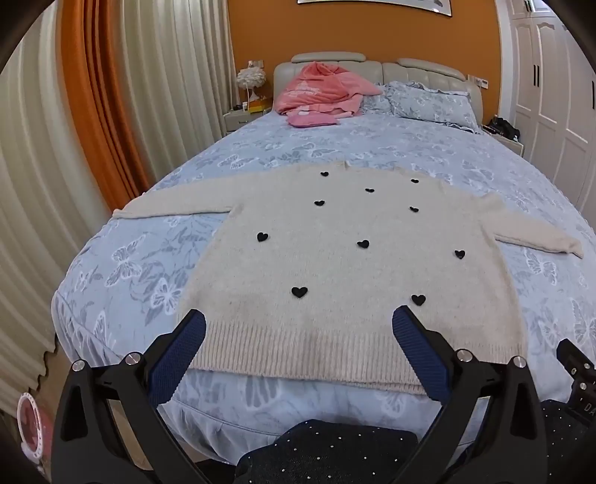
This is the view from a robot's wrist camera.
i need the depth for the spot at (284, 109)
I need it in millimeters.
I'd estimate 1278 millimeters.

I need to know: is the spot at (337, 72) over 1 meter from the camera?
Yes

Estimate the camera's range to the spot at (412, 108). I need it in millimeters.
Somewhere near 1159 millimeters.

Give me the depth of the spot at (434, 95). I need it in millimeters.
1150 millimeters.

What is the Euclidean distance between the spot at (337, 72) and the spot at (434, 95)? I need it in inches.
It's about 28.6 inches.

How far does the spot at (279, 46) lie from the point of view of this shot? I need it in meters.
Close to 1.586 meters.

